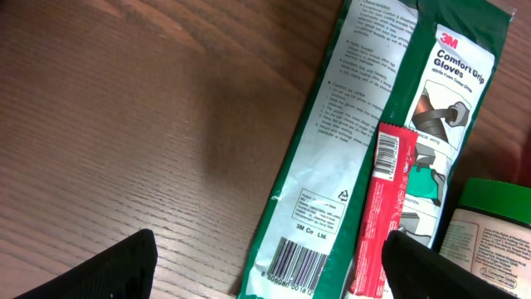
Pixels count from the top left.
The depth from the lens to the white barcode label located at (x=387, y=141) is 0.195 m.
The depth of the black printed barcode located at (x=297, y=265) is 0.191 m.
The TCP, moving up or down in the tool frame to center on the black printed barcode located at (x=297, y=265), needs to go 0.085 m down.
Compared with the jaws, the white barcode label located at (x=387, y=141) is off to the right.
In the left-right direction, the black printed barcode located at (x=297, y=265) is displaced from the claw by 0.022 m to the right.
